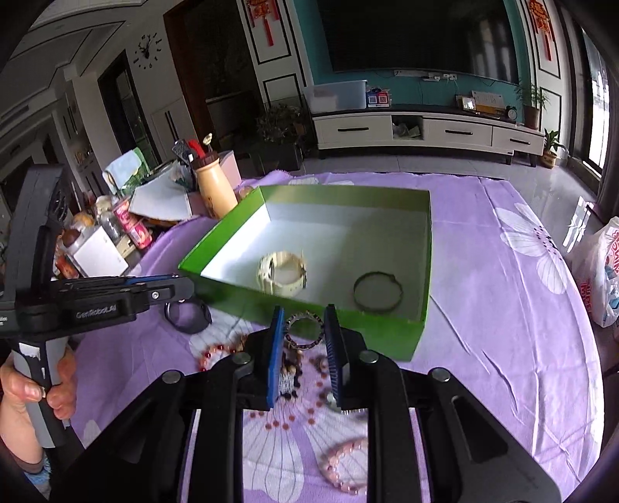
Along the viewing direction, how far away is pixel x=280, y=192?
38.4 cm from the camera.
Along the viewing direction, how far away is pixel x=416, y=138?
153.8 cm from the camera.
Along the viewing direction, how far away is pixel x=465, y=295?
23.1 cm from the camera.
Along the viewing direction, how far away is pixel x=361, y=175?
51.6 cm from the camera.
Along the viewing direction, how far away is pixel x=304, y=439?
16.0 cm from the camera.
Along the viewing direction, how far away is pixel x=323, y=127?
166.4 cm from the camera.
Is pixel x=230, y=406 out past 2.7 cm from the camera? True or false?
true
